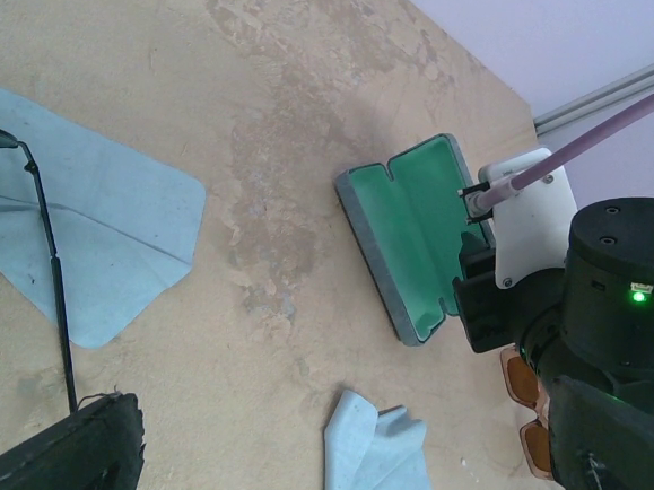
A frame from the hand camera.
depth of the spot at column 472, row 114: 0.63 meters
direct distance the spot at column 472, row 114–the spot at column 223, row 7: 0.40 meters
viewer distance to the spot at column 223, row 7: 0.35 meters
measured depth of the spot at column 14, row 14: 0.24 meters
the spot at column 72, row 332 vs the spot at column 637, row 217 closest: the spot at column 637, row 217
farther from viewpoint the spot at column 261, row 62 vs the spot at column 331, row 437: the spot at column 261, row 62
